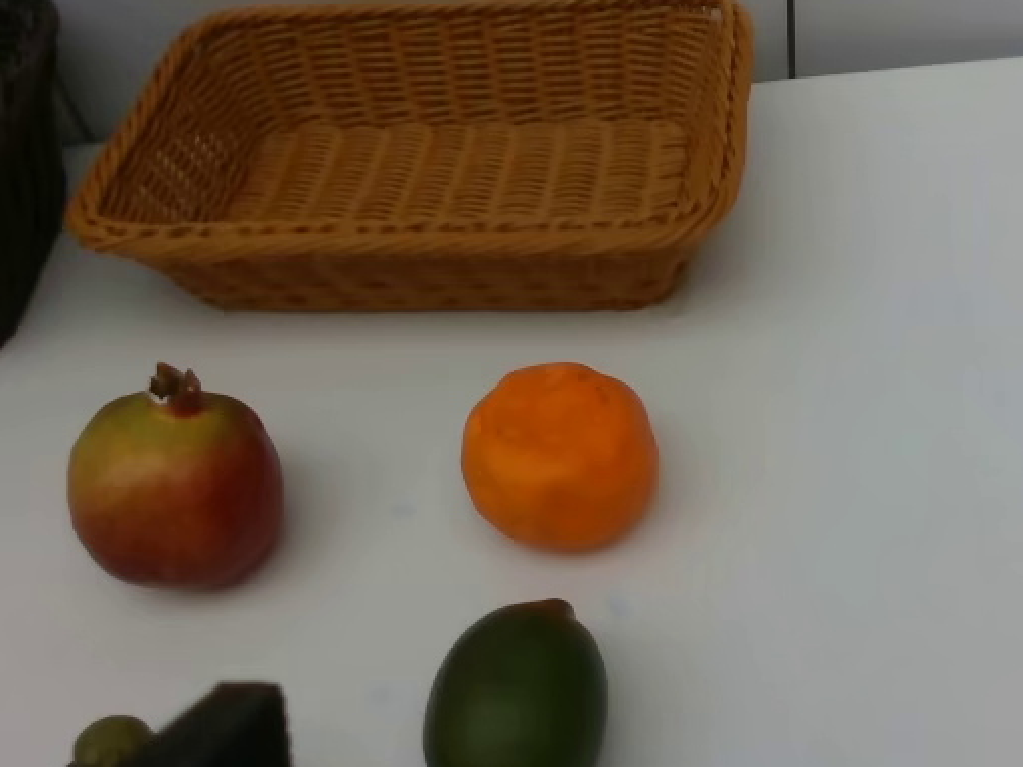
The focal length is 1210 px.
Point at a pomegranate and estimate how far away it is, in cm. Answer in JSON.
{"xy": [176, 488], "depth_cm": 42.4}
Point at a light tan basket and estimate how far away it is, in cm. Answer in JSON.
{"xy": [403, 272], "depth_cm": 53.2}
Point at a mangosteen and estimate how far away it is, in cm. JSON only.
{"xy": [87, 755], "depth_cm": 36.3}
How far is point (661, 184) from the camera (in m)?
0.62
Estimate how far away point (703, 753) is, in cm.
40.5
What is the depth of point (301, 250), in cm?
50.2
